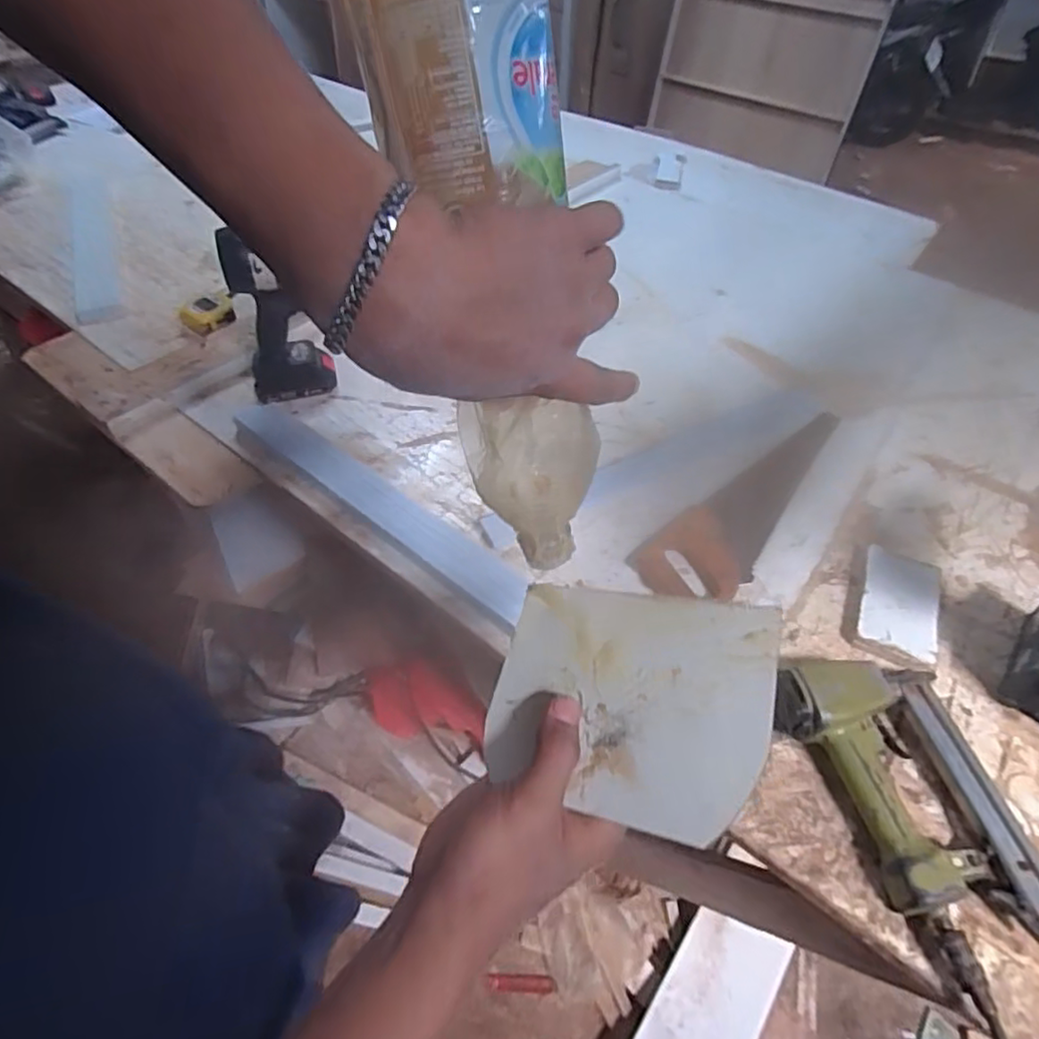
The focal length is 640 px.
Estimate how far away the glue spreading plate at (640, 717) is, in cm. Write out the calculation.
Endpoints: (490, 700), (772, 732)
Real span ≈ 15.4 cm
Span in the image = √((772 − 490)² + (732 − 700)²) = 284 px
Depth = focal length × real span / span in the image = 640 × 15.4 / 284 = 34.7 cm
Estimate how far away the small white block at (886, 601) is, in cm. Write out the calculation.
Endpoints: (892, 553), (892, 665)
Real span ≈ 12.8 cm
Span in the image = 665 − 553 = 112 px
Depth = focal length × real span / span in the image = 640 × 12.8 / 112 = 73.1 cm
